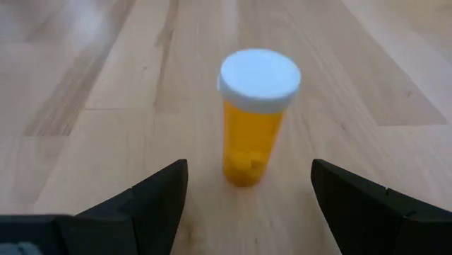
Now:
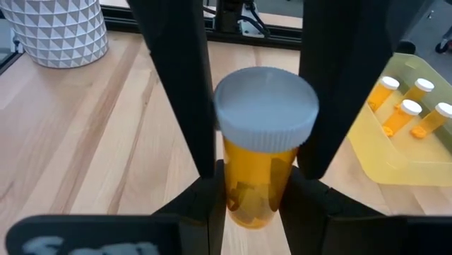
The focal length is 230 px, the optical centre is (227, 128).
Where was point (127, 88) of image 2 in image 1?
out of view
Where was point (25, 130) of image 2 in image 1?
out of view
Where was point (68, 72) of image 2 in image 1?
out of view
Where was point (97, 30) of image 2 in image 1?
out of view
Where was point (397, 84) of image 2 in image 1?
out of view
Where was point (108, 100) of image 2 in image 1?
out of view
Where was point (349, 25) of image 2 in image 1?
moved
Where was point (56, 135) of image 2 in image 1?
out of view
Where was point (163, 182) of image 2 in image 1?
out of view
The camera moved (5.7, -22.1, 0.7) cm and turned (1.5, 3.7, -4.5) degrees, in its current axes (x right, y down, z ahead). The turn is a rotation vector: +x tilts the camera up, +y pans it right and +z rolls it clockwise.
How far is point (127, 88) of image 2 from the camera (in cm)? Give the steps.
In image 1: out of view, so can't triangulate
Depth ≈ 36.9 cm
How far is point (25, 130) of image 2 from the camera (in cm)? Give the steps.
In image 1: out of view, so can't triangulate
Depth ≈ 29.3 cm
